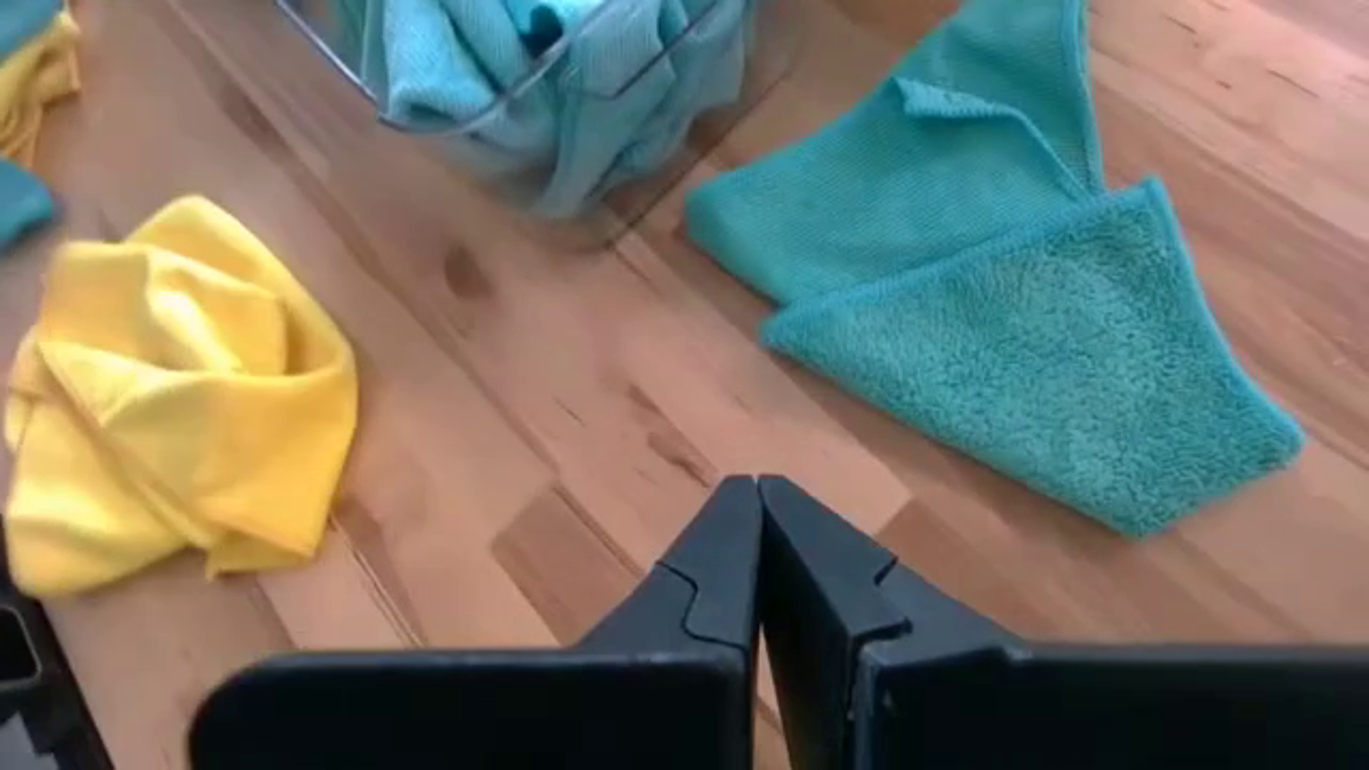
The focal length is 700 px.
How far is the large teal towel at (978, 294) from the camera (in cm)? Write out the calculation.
Real span ≈ 17.0 cm
Edges: (875, 95), (1095, 519)
Span in pixels = sqrt((1095 - 875)^2 + (519 - 95)^2) = 478 px
Depth = focal length * real span / span in pixels = 700 * 17.0 / 478 = 24.9 cm
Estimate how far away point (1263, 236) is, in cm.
23.9
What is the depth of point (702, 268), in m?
0.287
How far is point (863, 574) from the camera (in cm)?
7.2
